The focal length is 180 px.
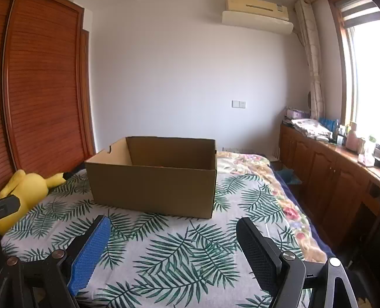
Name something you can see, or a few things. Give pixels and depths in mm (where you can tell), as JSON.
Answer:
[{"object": "floral bedspread", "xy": [253, 162], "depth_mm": 1382}, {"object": "wooden cabinet", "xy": [329, 173]}]

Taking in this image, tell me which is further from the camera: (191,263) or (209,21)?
(209,21)

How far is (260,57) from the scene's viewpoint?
1865 millimetres

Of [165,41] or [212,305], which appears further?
[165,41]

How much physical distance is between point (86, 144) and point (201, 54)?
160.6 centimetres

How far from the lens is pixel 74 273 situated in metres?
0.052

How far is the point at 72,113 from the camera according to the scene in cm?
111.3

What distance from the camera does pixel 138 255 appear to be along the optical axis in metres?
0.273

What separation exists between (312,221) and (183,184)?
151.8 cm

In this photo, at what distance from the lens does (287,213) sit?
2.581 ft

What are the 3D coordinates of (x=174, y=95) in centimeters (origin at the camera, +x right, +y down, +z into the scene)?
(-17.5, -70.4, 209.7)

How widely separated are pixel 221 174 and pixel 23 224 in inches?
24.46

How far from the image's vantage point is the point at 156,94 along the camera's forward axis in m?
2.096

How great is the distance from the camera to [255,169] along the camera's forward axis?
4.139 feet

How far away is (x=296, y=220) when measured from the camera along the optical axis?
73.1 centimetres

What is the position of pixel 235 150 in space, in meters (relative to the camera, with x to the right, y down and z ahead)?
(0.595, -0.045, 2.291)

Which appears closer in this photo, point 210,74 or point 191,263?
point 191,263

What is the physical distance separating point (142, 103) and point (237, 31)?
1.506 metres
